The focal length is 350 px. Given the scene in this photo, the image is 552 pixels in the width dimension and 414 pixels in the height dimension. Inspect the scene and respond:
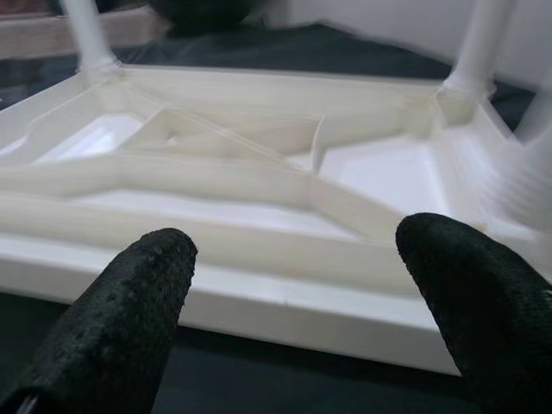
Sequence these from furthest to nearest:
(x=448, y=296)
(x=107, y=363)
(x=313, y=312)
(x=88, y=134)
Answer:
(x=88, y=134)
(x=313, y=312)
(x=448, y=296)
(x=107, y=363)

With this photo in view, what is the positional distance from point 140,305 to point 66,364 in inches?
0.62

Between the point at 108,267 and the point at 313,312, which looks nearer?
the point at 108,267

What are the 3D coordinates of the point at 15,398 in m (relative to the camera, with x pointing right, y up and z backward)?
(-0.037, -0.027, -0.048)

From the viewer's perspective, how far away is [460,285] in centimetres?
7.6

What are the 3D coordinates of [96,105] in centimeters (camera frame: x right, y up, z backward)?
(-19.0, 10.2, -36.2)

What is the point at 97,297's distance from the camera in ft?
0.211

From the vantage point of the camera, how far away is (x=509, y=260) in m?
0.069

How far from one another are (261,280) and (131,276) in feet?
0.360

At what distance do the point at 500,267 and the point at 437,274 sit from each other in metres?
0.017

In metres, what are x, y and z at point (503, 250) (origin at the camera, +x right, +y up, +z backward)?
(0.047, -0.010, -0.073)

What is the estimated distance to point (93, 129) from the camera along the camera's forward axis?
339 millimetres

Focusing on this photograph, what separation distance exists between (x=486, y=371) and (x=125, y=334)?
0.067 metres

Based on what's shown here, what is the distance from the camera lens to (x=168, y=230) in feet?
0.319

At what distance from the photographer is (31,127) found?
28.9 centimetres

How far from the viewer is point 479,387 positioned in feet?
0.220

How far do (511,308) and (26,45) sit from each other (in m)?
1.141

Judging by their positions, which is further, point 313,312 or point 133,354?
point 313,312

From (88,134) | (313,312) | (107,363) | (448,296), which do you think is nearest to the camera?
(107,363)

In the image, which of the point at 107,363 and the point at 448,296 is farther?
the point at 448,296

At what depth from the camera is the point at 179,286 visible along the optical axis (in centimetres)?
8.7

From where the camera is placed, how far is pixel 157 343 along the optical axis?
0.231 ft
